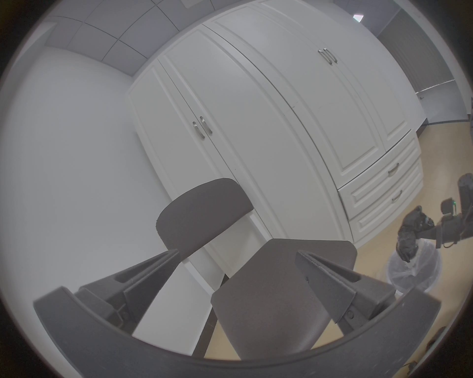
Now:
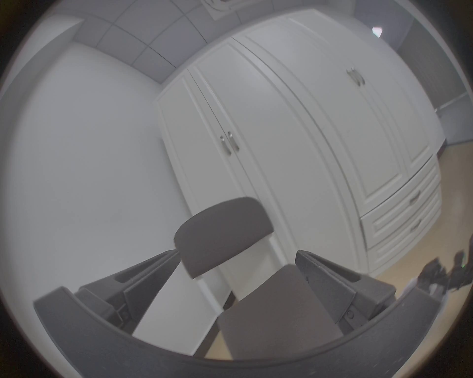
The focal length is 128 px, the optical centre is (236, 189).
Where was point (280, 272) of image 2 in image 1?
[265, 247]
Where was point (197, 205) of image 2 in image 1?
[176, 190]
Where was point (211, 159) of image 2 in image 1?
[186, 146]
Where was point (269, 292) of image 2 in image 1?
[255, 267]
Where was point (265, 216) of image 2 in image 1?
[244, 195]
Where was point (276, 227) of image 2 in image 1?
[255, 204]
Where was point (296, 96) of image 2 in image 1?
[266, 76]
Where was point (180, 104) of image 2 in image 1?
[152, 94]
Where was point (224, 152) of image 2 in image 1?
[197, 137]
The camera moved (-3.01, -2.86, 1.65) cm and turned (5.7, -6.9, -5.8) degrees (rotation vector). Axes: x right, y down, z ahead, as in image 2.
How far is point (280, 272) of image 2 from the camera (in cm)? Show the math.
In image 1: (265, 247)
Lens distortion: too large to triangulate
Depth by eye ≈ 45.4 cm
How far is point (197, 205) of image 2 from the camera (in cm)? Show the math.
In image 1: (176, 190)
Lens distortion: small
With the camera's turn undone = (176, 190) rotated by (-5.7, 6.9, 5.8) degrees = (193, 197)
Shift in y = 197 - 205 = -8 px, too small to triangulate
Depth by eye ≈ 71.0 cm
